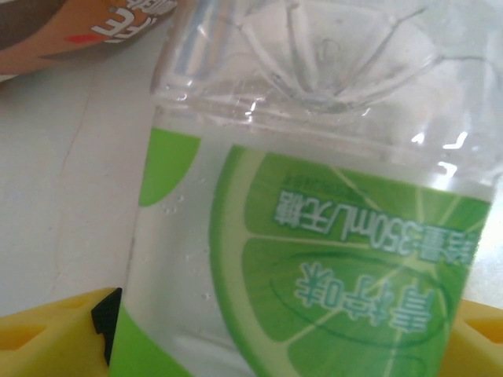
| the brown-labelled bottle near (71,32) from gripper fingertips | 9 centimeters |
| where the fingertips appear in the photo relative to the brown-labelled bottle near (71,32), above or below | below |
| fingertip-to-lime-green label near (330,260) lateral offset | right: 1 centimeter |
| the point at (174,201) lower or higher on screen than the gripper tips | higher |
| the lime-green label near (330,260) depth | 5 centimeters |
